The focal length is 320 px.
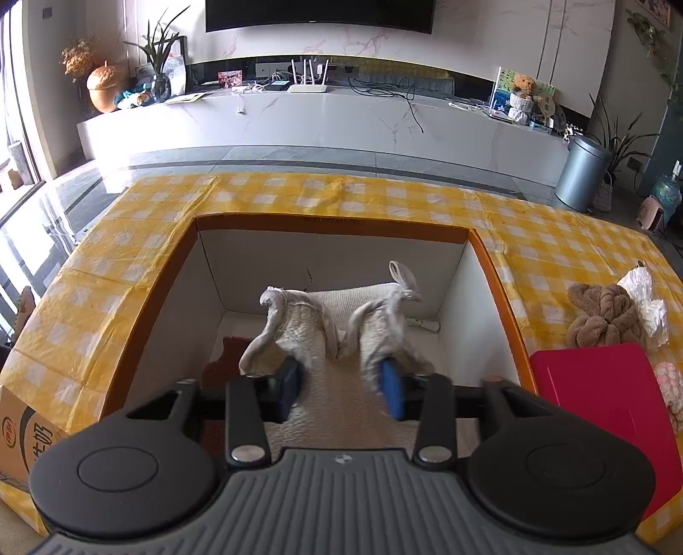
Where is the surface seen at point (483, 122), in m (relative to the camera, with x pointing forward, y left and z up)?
(1.375, -0.723, 0.843)

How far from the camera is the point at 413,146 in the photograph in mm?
1521

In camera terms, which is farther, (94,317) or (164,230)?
(164,230)

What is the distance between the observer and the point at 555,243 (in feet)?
1.385

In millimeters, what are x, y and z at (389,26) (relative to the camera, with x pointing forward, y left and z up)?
(1181, -232, 1292)

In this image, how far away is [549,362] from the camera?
0.143 meters

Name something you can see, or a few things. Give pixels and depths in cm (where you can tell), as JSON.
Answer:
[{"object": "open cardboard box", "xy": [333, 224], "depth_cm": 22.2}, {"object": "cream knitted toy", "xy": [337, 337]}]

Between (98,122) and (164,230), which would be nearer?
(164,230)

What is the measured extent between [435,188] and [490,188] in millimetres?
1131

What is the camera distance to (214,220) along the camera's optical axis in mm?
218

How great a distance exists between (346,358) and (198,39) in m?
2.076

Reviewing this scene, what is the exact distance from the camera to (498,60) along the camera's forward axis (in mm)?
1292

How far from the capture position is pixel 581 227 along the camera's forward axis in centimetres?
47.2

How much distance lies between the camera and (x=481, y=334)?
198 millimetres

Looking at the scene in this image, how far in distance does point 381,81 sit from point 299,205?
1533 mm

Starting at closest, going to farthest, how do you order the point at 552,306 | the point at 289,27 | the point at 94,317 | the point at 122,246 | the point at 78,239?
the point at 94,317 → the point at 552,306 → the point at 122,246 → the point at 78,239 → the point at 289,27

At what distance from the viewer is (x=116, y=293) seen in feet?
0.996

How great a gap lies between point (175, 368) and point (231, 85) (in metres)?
1.898
